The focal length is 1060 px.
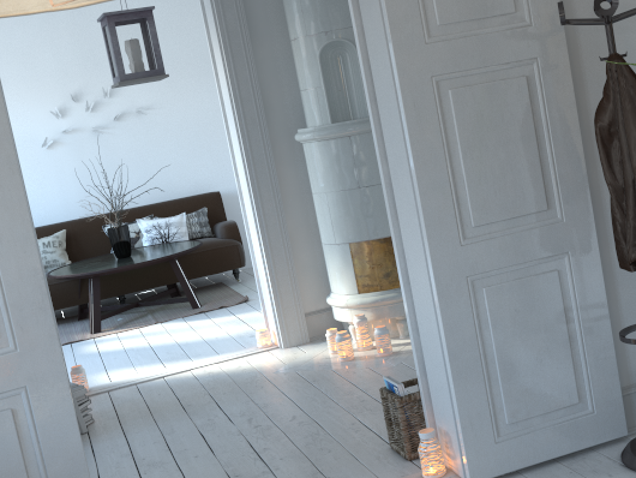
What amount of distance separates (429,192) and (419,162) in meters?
0.11

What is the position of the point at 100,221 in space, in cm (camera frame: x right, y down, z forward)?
(-203, -16, 1017)

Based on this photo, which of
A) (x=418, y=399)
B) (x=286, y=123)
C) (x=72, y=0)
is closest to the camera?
(x=72, y=0)

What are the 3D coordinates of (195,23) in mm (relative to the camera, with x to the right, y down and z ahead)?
(-1190, -2100, 10507)

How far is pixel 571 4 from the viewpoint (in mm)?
3895

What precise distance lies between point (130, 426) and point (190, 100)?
214 inches

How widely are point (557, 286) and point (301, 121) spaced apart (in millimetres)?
3202

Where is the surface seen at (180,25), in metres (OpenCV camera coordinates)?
(-1.32, -2.07, 10.47)

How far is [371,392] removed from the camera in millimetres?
5391

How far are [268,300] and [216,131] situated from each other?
411cm

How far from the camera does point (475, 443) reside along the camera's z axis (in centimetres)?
382

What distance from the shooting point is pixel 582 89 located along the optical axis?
3.93 m

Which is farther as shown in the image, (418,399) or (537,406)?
(418,399)

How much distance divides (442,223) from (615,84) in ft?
2.49

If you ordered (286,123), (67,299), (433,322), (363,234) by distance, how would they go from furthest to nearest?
(67,299)
(286,123)
(363,234)
(433,322)

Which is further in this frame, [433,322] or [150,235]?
[150,235]

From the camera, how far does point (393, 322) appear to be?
6.46m

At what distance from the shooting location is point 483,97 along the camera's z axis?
3.74 m

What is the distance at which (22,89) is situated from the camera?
10141 millimetres

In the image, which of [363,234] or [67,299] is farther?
[67,299]

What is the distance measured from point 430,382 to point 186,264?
5.83m

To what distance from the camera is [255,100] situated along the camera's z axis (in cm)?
663

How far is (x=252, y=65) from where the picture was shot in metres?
6.61
